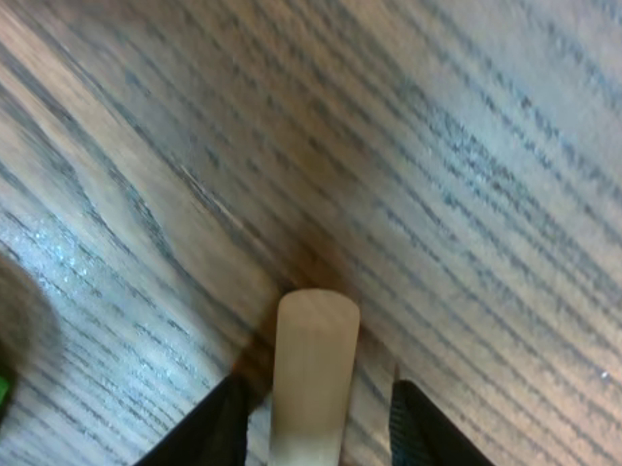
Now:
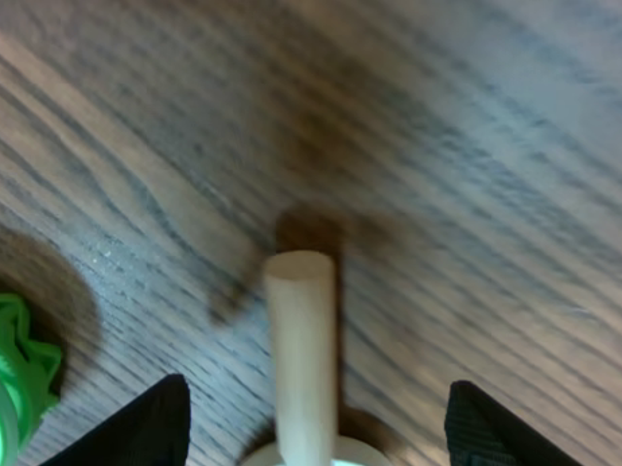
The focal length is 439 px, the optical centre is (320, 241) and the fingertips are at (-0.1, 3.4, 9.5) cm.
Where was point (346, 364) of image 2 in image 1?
[350, 418]
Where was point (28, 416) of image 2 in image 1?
out of view
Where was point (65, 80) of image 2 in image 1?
[56, 56]
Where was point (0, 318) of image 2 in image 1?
out of view
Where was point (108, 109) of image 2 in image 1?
[107, 99]
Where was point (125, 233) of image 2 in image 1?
[109, 250]
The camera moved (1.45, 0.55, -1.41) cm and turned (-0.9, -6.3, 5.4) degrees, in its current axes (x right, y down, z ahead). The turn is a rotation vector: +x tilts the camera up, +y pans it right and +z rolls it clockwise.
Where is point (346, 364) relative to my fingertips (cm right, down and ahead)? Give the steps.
In image 1: (350, 418)
Lens distortion: small
Corrected for the turn = (350, 418) rotated by (0.9, 6.3, -5.4) degrees = (415, 407)
Disparity in x = 415 − 346 = 69 px
Pixels from centre = 415 − 320 = 95 px
Depth = (focal length × move right − pixels from centre × move ahead) ÷ disparity = (439 × 1.45 − 95 × (-1.41)) ÷ 69 = (636.55 − (-133.95)) ÷ 69 = 770.5 ÷ 69 = 11.2 cm
Right of the camera = (x − centre x) × depth ÷ focal length = (346 − 320) × 11.2 ÷ 439 = 0.7 cm
Down from the camera = (y − centre y) × depth ÷ focal length = (364 − 241) × 11.2 ÷ 439 = 3.1 cm
From the fingertips = (right, down, depth) − fingertips = (0.7, 3.1, 11.2) − (-0.1, 3.4, 9.5) = (0.8, -0.3, 1.7) cm
Between the fingers? no
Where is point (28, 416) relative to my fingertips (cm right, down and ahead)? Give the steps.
In image 1: out of view, so can't triangulate
Estimated depth ≈ 9.9 cm
Right of the camera = (x − centre x) × depth ÷ focal length = (28 − 320) × 9.9 ÷ 439 = -6.6 cm
Down from the camera = (y − centre y) × depth ÷ focal length = (416 − 241) × 9.9 ÷ 439 = 3.9 cm
From the fingertips = (right, down, depth) − fingertips = (-6.6, 3.9, 9.9) − (-0.1, 3.4, 9.5) = (-6.5, 0.5, 0.4) cm
Between the fingers? no
